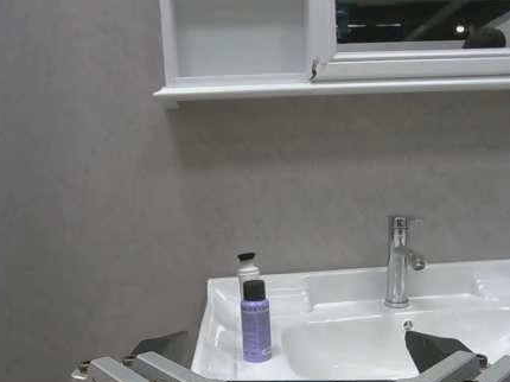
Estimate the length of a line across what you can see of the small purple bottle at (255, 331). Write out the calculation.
Real size ≈ 12.6 cm
Opposite edges: (253, 280), (257, 362)
Size in pixels = sqrt((257 - 253)^2 + (362 - 280)^2) = 82 px
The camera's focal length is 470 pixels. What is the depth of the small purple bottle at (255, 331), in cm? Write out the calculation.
Distance from the camera = focal length * real size / size in pixels = 470 * 12.6 / 82 = 72.2 cm
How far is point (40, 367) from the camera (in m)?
1.028
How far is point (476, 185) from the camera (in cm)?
104.1
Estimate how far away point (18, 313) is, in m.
1.010
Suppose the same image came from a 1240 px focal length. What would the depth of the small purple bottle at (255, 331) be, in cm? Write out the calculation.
Distance from the camera = focal length * real size / size in pixels = 1240 * 12.6 / 82 = 190.5 cm
